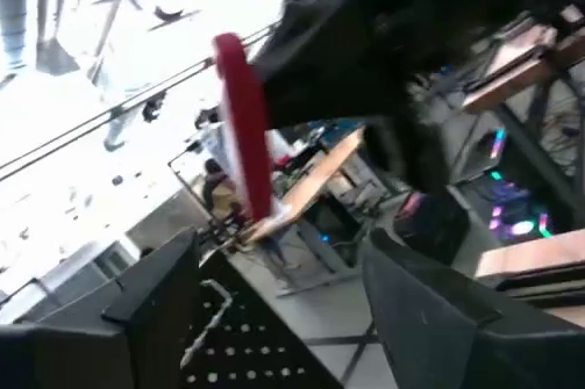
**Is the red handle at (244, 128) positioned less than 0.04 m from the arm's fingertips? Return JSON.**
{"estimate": false}

